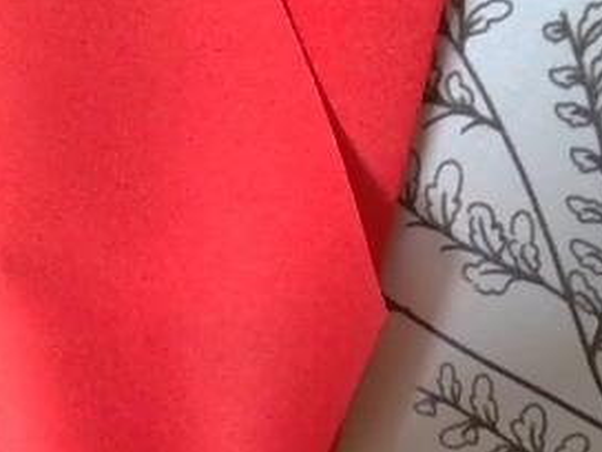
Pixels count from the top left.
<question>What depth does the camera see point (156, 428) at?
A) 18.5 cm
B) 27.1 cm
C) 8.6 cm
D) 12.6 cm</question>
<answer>C</answer>
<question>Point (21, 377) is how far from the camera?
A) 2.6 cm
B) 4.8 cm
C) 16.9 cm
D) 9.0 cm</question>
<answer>D</answer>
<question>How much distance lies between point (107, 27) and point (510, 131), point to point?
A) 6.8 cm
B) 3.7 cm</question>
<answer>B</answer>
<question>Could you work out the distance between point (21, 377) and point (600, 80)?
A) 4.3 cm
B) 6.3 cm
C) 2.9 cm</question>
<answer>B</answer>
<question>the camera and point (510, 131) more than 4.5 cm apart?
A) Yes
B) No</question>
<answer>A</answer>
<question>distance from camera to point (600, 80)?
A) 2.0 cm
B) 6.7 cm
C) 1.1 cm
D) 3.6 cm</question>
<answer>B</answer>
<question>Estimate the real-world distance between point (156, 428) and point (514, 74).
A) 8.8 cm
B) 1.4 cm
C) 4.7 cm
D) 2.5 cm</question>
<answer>C</answer>
